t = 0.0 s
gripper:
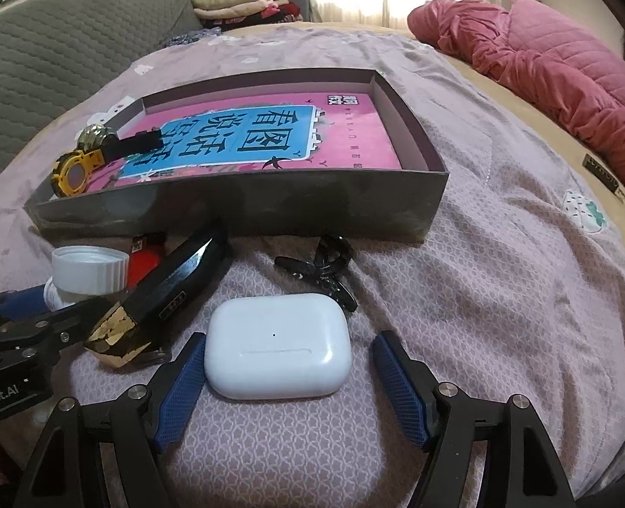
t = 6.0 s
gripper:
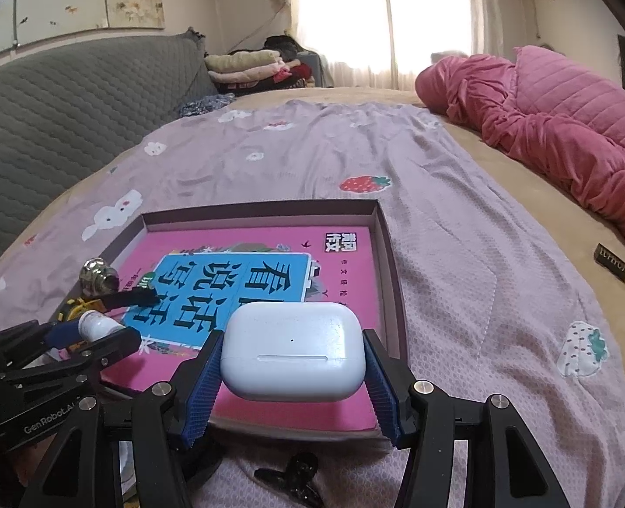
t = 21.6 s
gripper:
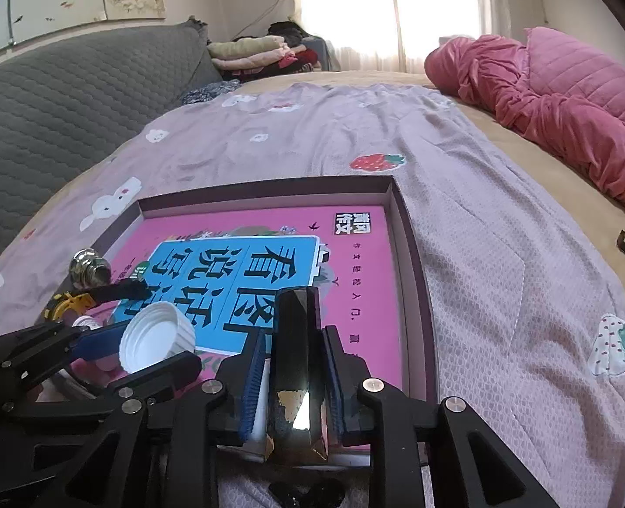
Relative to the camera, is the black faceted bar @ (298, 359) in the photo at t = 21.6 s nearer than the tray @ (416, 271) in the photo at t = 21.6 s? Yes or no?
yes
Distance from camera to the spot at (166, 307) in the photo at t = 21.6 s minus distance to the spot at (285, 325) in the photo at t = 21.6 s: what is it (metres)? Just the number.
0.027
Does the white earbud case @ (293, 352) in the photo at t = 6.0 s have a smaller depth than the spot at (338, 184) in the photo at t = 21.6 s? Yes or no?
yes
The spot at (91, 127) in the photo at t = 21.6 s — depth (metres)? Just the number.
0.618
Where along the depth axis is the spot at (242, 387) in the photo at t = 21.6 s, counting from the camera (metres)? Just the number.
0.076
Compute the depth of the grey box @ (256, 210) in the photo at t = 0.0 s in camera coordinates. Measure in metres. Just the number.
0.122
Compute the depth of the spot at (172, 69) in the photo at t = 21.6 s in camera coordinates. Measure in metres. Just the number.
1.006
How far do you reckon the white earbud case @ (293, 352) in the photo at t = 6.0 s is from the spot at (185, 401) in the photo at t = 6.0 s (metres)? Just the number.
0.043
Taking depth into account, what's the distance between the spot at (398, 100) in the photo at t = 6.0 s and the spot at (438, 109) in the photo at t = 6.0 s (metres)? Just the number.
0.277
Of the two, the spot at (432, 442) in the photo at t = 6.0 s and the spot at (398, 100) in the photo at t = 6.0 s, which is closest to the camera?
spot at (432, 442) in the photo at t = 6.0 s
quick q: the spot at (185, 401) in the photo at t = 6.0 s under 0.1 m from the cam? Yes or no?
yes
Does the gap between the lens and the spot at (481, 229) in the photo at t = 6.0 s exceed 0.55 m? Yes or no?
no
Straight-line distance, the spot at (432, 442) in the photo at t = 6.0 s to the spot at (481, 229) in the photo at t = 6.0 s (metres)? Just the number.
0.287
